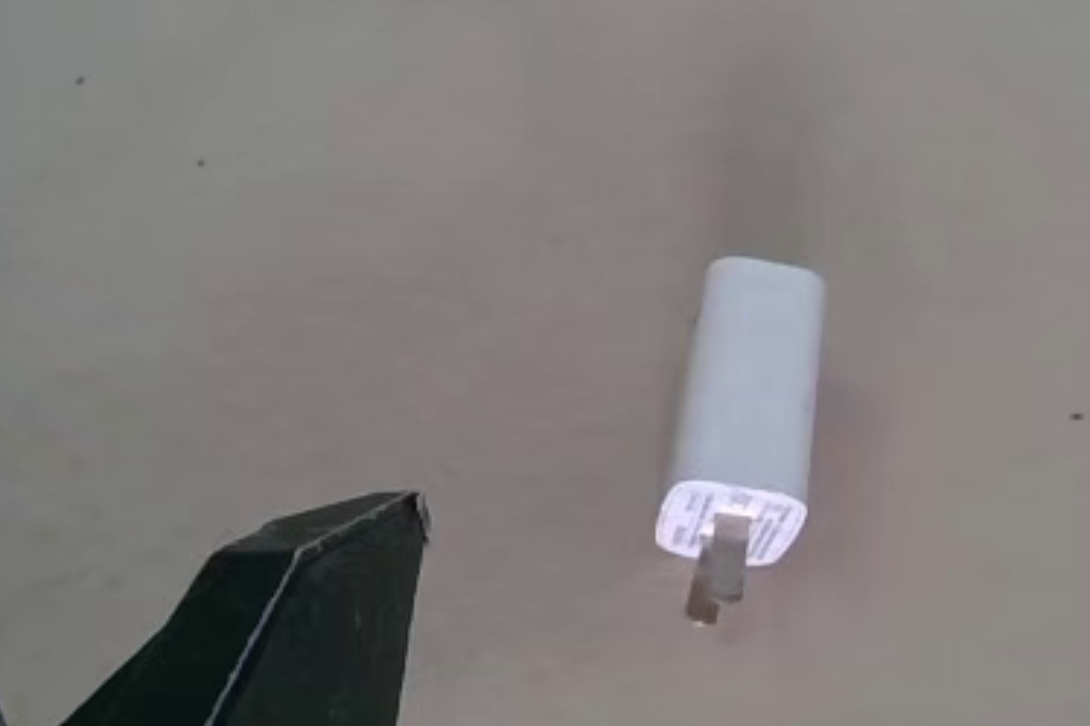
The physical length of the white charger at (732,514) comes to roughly 7 centimetres.
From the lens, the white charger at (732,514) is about 20 centimetres away.
